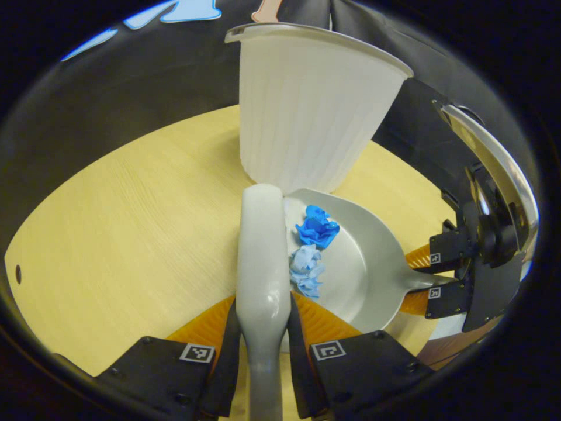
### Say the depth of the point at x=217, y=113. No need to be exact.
Around 19 inches.

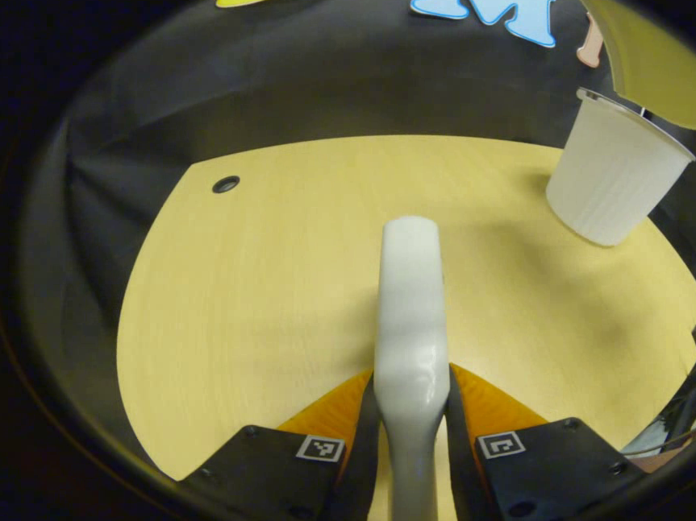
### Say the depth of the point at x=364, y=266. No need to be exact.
Around 11 inches.

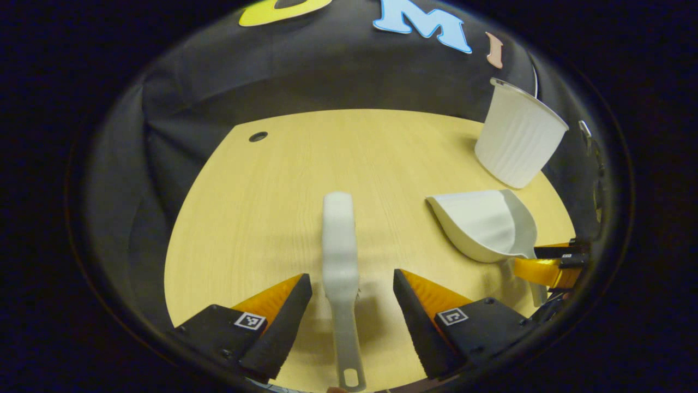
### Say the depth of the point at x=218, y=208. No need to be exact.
Around 10 inches.

